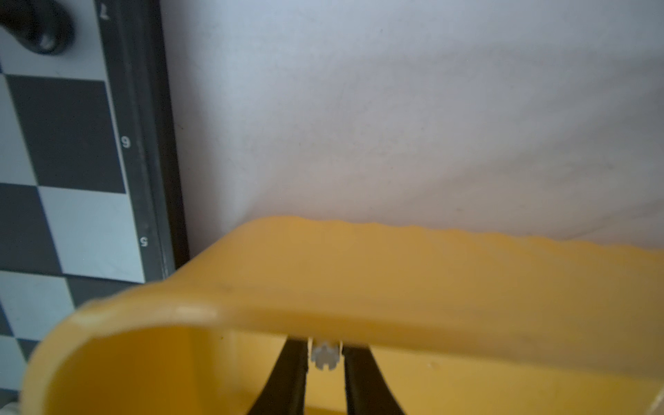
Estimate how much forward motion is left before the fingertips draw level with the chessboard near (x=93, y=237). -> 1.4 centimeters
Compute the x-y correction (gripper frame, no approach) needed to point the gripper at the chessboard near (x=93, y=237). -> left by 8.9 centimeters and up by 3.3 centimeters
